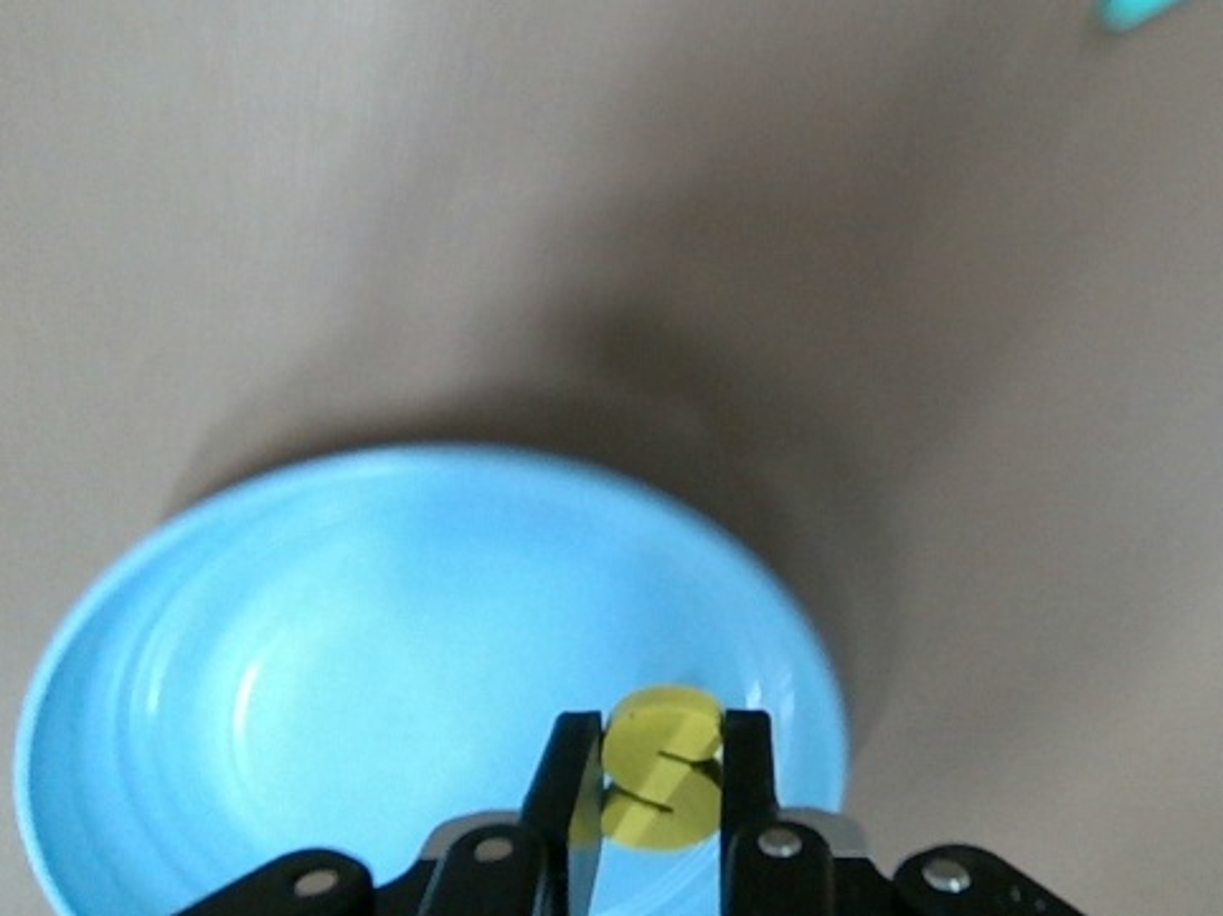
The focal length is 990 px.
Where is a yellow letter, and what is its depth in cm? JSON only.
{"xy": [658, 770], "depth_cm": 14.7}
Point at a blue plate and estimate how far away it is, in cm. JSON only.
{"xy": [285, 666], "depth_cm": 24.5}
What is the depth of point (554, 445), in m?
0.237
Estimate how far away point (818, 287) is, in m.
0.231
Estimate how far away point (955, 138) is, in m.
0.222
